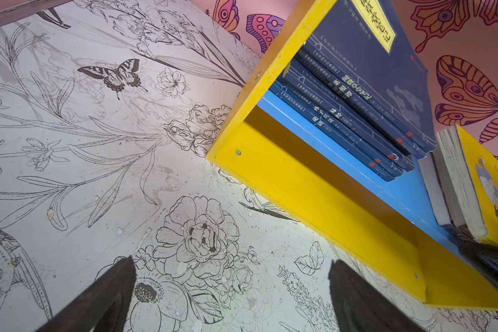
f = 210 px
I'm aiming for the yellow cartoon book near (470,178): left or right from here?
right
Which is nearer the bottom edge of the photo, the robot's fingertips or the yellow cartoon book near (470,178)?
the robot's fingertips
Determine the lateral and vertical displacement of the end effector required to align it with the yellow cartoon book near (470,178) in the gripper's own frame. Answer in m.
0.30 to the right, 0.05 down
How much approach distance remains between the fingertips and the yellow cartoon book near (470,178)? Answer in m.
0.15
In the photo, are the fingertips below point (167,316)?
no
